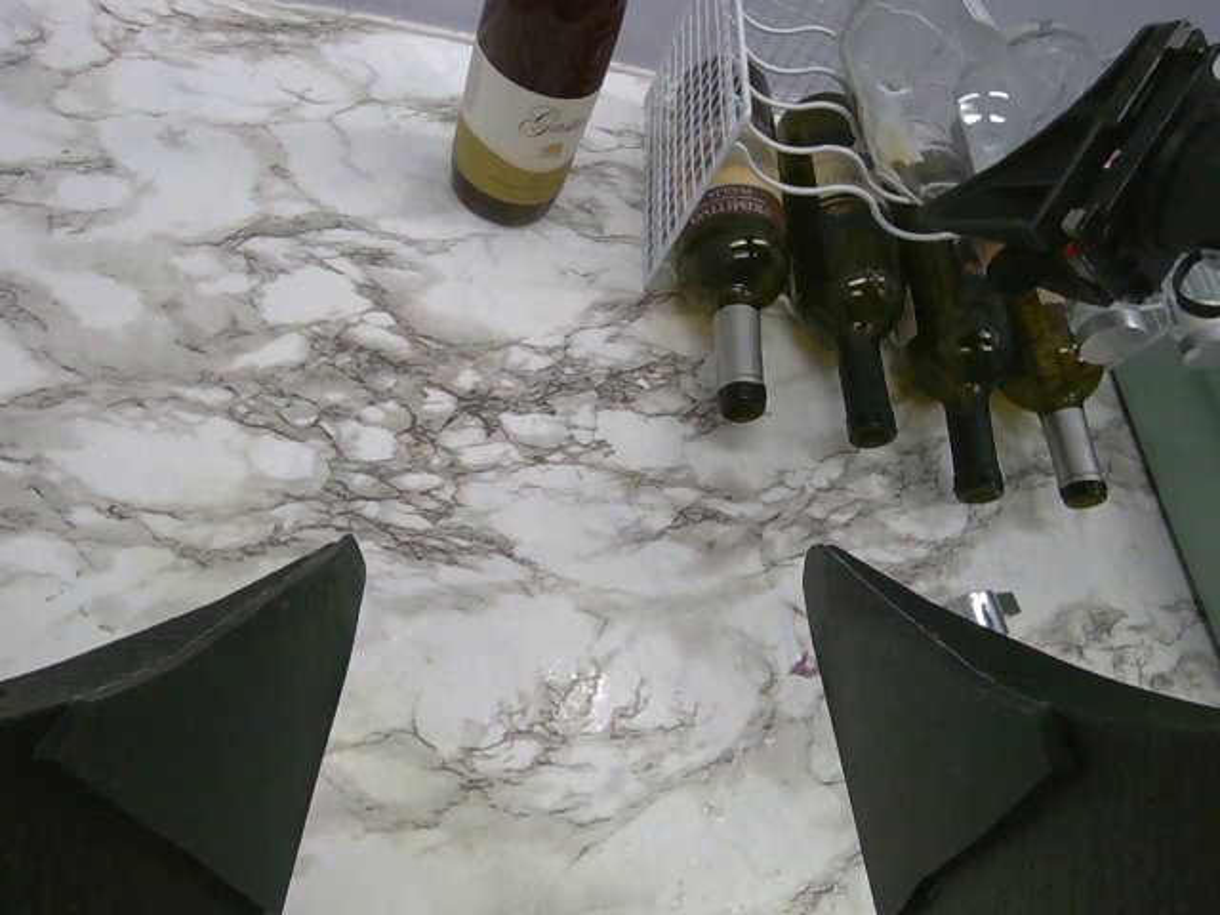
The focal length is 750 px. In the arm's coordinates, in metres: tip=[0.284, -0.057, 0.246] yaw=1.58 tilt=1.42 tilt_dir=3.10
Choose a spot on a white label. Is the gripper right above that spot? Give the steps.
White label: at (530, 128)
Where the gripper would land: (429, 754)
Gap right in the picture ≈ 0.004 m
Gap up in the picture ≈ 0.324 m
Picture right, in the arm's axes = (cos(yaw), sin(yaw)) = (cos(1.58), sin(1.58)) = (-0.009, 1.000)
Picture up, in the arm's axes = (-sin(yaw), cos(yaw)) = (-1.000, -0.009)
Move = gap right × picture right + gap up × picture up = 0.004 × (-0.009, 1.000) + 0.324 × (-1.000, -0.009) = (-0.324, 0.001) m
New position = tip + move = (0.284, -0.057) + (-0.324, 0.001) = (-0.040, -0.056) m
Length of the move = √((-0.324)² + 0.001²) = 0.324 m
Lined up (within 0.02 m)? 0.324 ≥ 0.02, so no
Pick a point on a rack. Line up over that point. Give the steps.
Rack: at (700, 124)
Where the gripper would land: (429, 754)
Gap right in the picture ≈ 0.106 m
Gap up in the picture ≈ 0.358 m
Picture right, in the arm's axes = (cos(yaw), sin(yaw)) = (cos(1.58), sin(1.58)) = (-0.009, 1.000)
Picture up, in the arm's axes = (-sin(yaw), cos(yaw)) = (-1.000, -0.009)
Move = gap right × picture right + gap up × picture up = 0.106 × (-0.009, 1.000) + 0.358 × (-1.000, -0.009) = (-0.359, 0.103) m
New position = tip + move = (0.284, -0.057) + (-0.359, 0.103) = (-0.075, 0.046) m
Length of the move = √((-0.359)² + 0.103²) = 0.373 m
Lined up already (within 0.02 m)? 0.373 ≥ 0.02, so no
